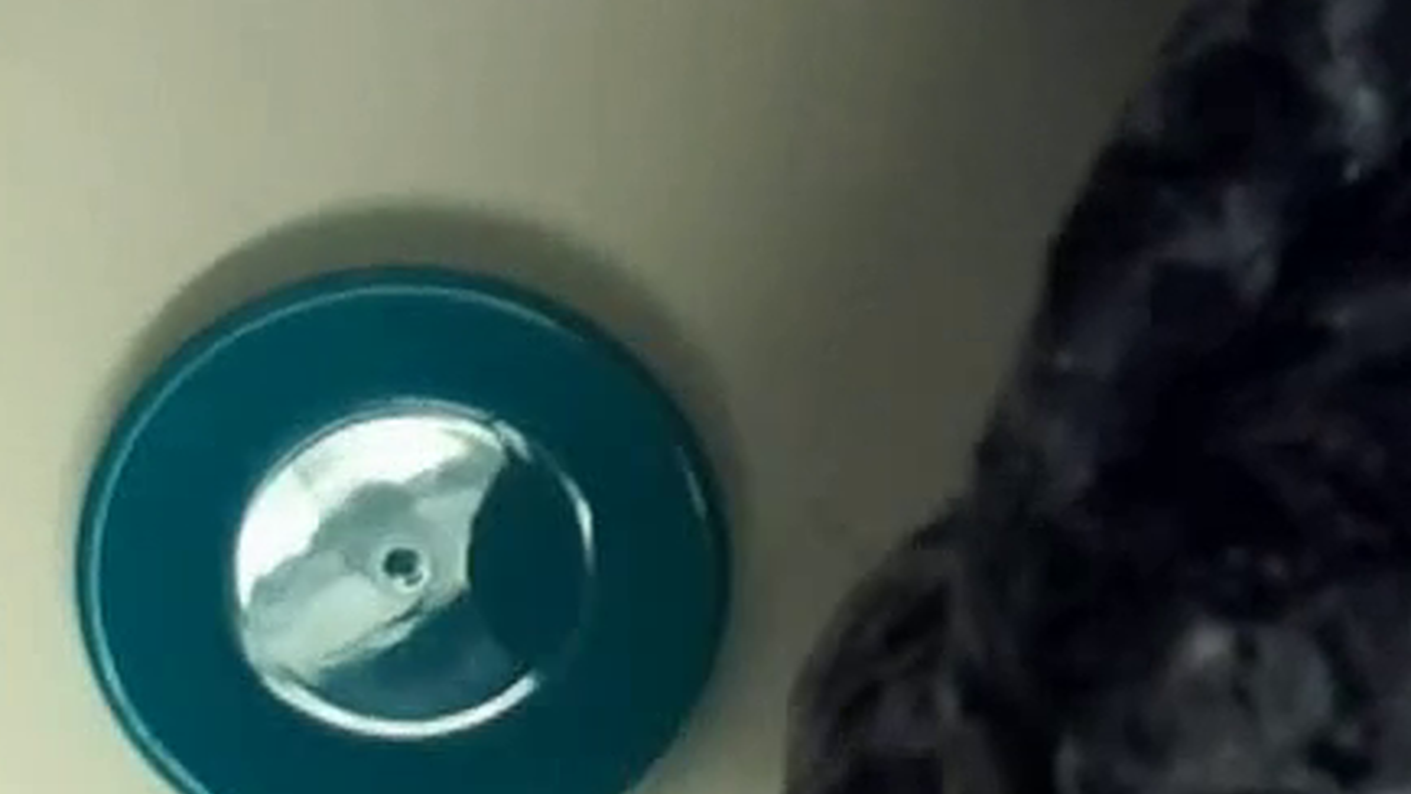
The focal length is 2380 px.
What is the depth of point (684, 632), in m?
0.373
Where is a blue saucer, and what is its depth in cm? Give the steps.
Location: (408, 548)
Edges: (79, 571), (726, 571)
Apparent size = 726 − 79 = 647 px
Actual size ≈ 10.0 cm
Depth = focal length × actual size / apparent size = 2380 × 10.0 / 647 = 36.8 cm
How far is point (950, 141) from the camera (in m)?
0.362
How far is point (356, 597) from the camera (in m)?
0.370
